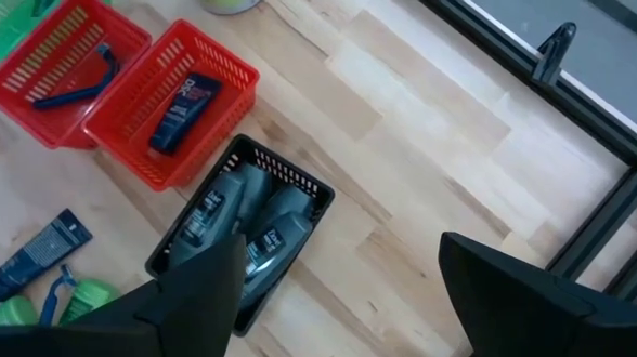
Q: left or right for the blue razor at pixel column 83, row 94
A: left
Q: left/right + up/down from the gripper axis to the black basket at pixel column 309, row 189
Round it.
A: 2cm left; 6cm down
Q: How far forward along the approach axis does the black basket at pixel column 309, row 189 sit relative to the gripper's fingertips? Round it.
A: 23cm
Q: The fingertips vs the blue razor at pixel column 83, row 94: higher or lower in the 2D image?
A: lower
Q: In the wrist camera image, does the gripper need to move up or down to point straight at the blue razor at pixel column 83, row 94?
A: up
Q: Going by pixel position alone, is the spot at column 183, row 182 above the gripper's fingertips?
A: yes
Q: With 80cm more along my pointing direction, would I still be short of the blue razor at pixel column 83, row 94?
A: no
